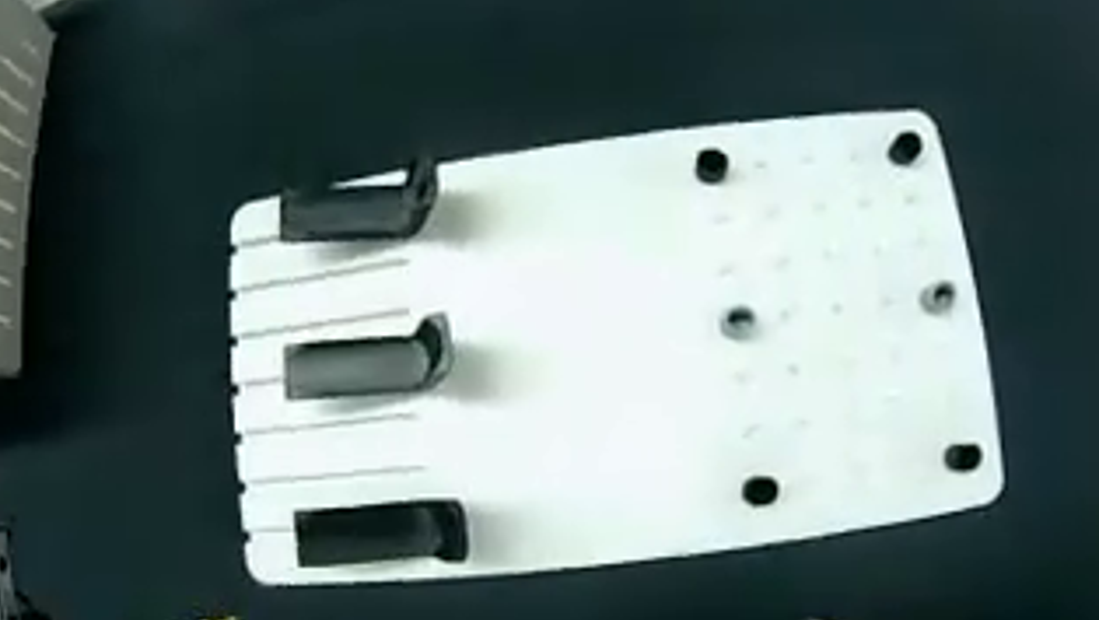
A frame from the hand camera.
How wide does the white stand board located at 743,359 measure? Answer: About 15.7cm across.
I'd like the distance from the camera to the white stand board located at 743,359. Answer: About 25.9cm from the camera.
